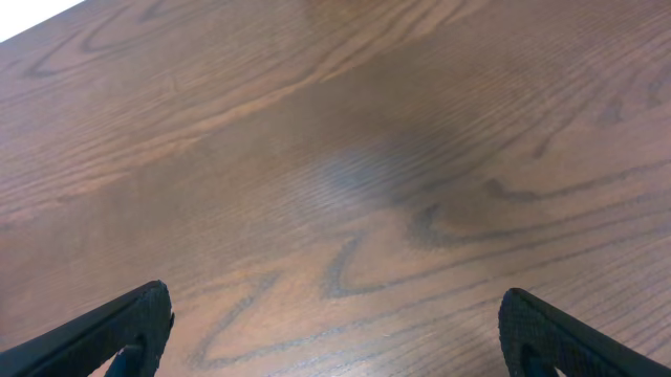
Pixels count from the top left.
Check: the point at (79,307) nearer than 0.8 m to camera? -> Yes
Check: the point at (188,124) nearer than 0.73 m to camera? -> Yes
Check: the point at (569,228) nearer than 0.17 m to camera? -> No
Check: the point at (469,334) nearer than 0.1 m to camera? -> No
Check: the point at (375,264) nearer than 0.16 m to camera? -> No
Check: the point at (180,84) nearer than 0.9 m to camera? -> Yes
